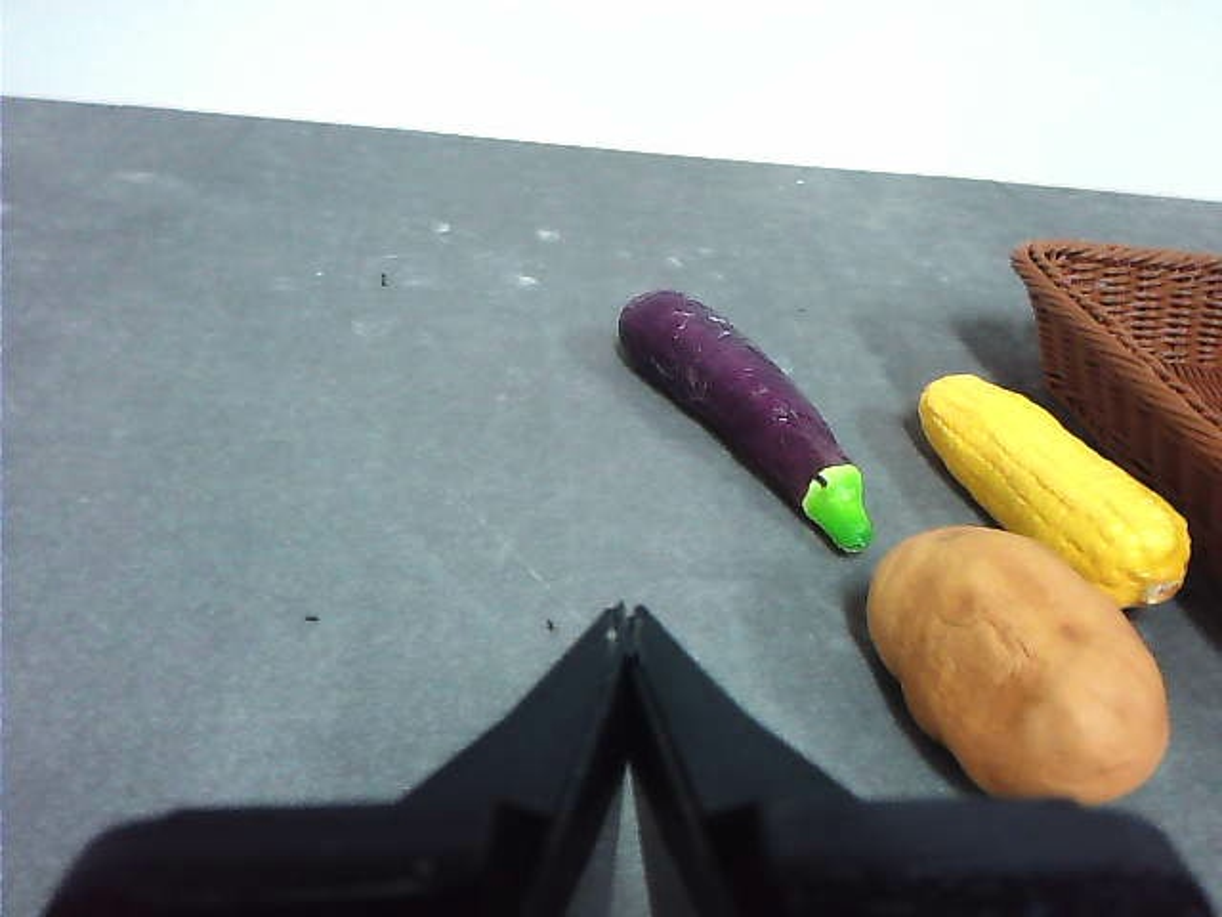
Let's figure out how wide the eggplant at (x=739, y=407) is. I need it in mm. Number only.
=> 39
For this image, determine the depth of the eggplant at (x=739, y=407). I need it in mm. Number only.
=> 354
